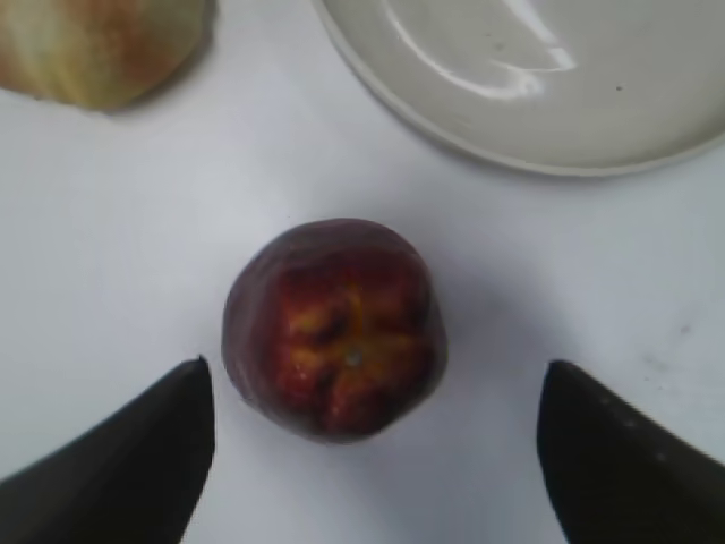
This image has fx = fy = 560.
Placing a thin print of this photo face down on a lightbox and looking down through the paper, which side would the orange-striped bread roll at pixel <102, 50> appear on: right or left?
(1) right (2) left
1
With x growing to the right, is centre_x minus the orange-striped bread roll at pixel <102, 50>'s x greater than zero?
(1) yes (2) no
1
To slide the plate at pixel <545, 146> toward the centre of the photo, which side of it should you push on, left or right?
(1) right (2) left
1
